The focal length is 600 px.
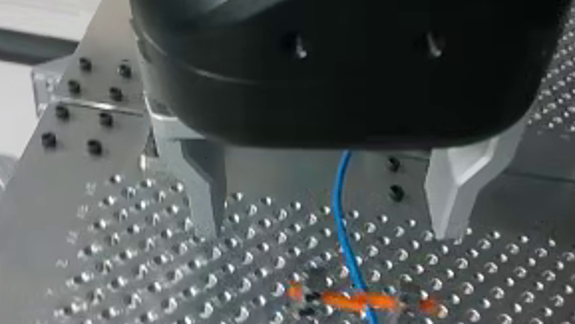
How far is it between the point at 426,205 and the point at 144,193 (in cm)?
19.4

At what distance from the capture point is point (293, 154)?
0.442 meters

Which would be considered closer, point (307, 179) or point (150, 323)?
point (150, 323)

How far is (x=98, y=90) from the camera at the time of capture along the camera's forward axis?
1.496 ft

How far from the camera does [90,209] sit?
1.221ft

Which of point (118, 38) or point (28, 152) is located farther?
point (118, 38)

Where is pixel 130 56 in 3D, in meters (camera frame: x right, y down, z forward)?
(-0.127, -0.085, 0.493)

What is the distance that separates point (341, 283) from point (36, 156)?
214 mm

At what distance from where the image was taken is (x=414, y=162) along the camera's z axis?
46.0cm

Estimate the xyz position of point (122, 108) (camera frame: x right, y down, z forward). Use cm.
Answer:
(-12.1, -3.9, 44.7)

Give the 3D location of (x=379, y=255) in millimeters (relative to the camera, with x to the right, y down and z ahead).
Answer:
(59, 60, 385)

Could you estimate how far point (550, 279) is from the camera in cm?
39.6

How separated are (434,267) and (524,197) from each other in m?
0.113

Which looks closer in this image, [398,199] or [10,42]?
[398,199]

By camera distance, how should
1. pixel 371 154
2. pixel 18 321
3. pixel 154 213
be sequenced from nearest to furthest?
pixel 18 321, pixel 154 213, pixel 371 154

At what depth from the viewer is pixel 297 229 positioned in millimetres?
393

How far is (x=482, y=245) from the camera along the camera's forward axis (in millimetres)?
412

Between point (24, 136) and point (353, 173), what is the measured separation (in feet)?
0.808

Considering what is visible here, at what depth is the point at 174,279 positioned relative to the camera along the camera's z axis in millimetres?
348

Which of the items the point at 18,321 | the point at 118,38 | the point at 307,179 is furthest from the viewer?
the point at 118,38

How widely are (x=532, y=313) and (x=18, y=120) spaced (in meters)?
0.390

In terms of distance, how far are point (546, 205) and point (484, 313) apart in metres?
0.125

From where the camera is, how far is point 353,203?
0.416 meters
